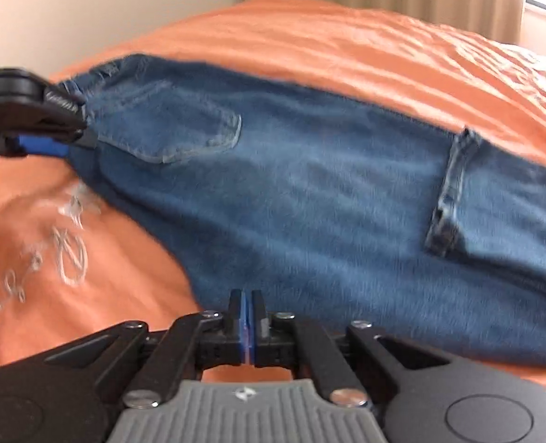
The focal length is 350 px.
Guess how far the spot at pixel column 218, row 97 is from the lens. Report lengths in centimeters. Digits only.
37.0
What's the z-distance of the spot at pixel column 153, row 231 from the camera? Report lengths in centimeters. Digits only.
23.0
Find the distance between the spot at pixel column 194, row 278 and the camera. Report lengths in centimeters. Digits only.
19.6
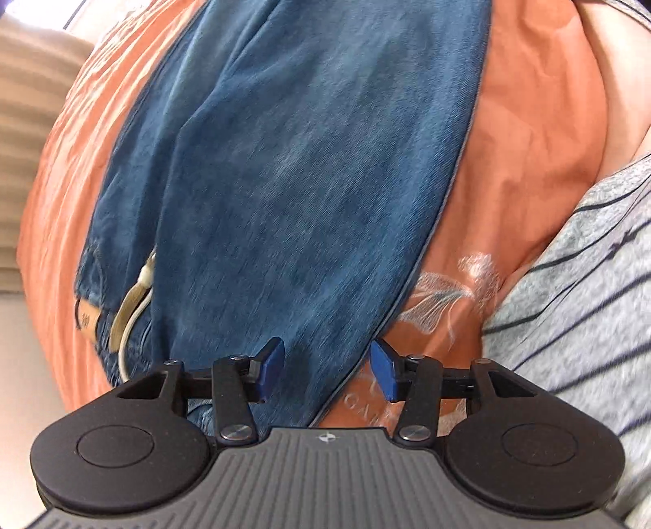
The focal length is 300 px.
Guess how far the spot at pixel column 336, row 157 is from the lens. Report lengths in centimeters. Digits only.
20.8
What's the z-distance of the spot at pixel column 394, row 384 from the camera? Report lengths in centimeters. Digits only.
9.7
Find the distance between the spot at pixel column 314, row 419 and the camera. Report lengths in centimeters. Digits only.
17.2
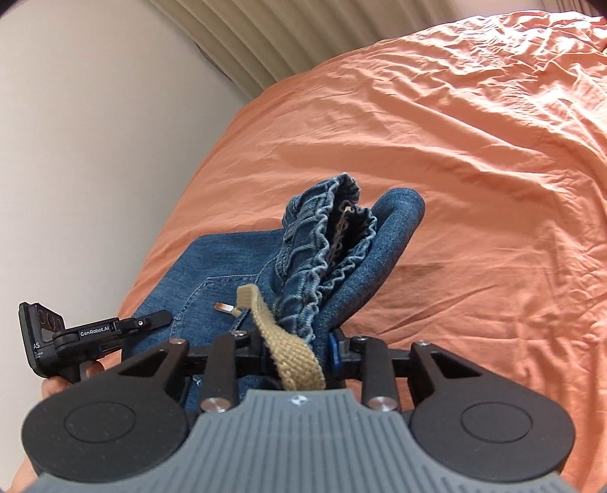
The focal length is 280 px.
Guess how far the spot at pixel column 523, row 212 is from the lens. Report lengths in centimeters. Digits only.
22.7
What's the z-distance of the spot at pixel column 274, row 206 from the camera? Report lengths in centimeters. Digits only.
49.2
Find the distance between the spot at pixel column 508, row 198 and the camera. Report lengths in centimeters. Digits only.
25.4
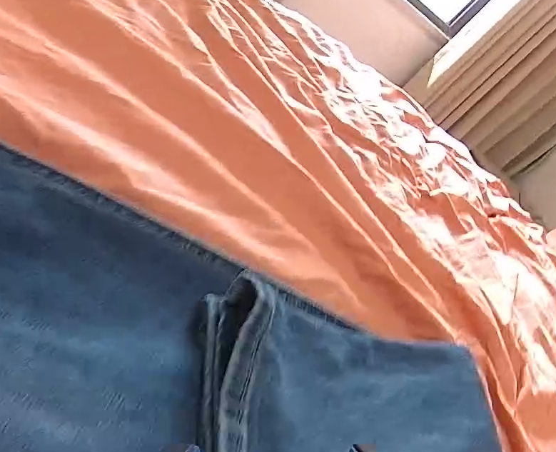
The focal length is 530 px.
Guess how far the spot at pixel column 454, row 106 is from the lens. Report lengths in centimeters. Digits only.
175.8
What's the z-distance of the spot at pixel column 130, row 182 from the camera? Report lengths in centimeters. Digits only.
30.3
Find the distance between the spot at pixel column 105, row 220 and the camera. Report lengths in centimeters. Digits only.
26.9
